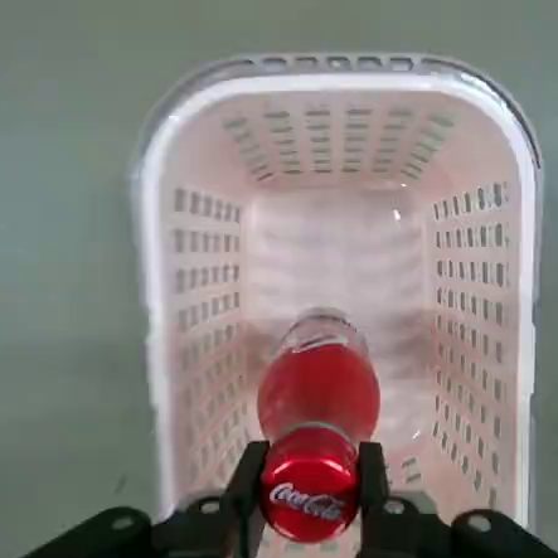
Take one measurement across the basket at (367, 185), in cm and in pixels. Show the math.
True size: about 19.7 cm
Edge pixels: (143, 280), (535, 291)
Size in pixels = sqrt((535 - 143)^2 + (291 - 280)^2) = 392 px
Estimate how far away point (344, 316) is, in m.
0.399
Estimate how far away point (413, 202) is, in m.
0.394
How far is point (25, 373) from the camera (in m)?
0.416
